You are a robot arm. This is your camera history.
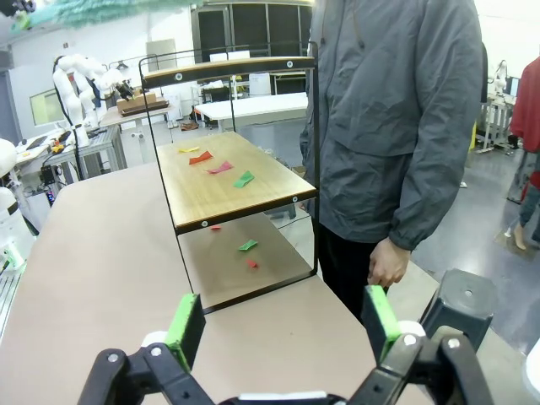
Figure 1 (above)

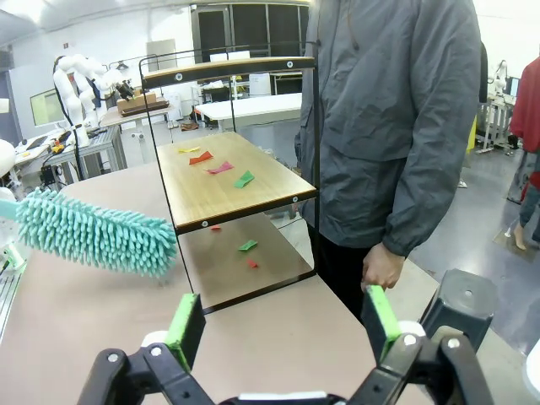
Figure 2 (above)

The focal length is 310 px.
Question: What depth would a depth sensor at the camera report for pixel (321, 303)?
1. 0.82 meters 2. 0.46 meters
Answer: 2

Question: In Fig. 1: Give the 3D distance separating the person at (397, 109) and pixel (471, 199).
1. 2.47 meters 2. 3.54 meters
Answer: 1

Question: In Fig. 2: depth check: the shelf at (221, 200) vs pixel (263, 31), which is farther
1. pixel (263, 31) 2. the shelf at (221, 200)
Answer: 1

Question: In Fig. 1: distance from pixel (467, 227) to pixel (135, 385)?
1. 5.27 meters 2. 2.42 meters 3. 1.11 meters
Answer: 2

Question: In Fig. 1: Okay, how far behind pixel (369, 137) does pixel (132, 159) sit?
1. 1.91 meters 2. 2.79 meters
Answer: 2

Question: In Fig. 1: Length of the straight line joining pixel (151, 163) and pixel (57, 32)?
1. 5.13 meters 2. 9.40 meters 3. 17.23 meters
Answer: 1

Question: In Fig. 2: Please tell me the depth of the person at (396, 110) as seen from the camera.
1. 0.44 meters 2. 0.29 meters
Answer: 1

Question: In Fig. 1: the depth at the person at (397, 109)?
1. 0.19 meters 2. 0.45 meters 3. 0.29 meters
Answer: 2

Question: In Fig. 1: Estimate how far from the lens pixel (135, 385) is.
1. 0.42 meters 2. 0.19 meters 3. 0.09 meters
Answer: 3

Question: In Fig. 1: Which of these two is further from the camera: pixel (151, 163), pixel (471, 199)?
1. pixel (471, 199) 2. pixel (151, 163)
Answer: 1

